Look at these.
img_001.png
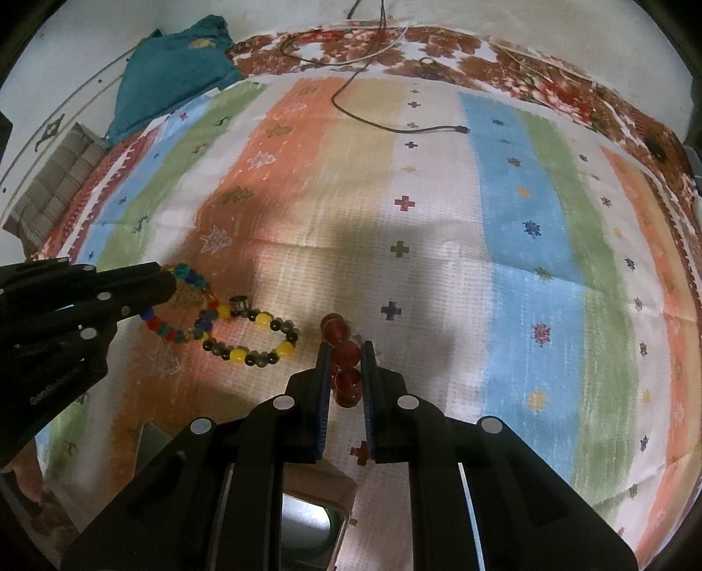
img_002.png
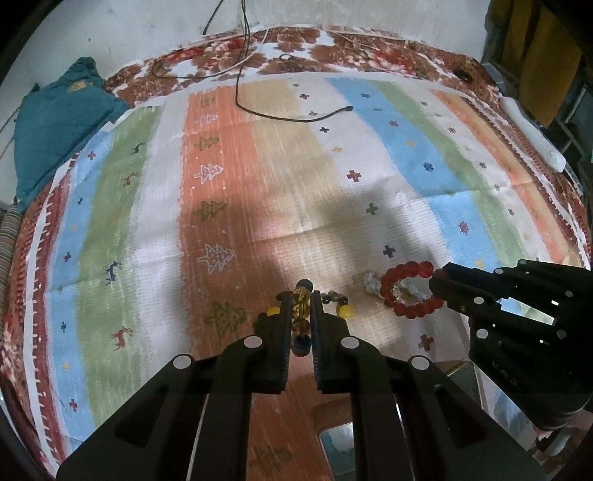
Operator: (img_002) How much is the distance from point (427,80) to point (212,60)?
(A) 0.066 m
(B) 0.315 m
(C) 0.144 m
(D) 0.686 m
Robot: D
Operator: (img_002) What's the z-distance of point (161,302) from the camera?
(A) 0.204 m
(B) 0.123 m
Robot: A
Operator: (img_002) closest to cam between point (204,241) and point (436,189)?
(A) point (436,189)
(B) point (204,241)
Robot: B
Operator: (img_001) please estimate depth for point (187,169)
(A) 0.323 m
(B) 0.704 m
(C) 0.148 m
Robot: A
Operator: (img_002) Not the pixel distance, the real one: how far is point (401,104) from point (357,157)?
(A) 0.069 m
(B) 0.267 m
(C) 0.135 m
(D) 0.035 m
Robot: B
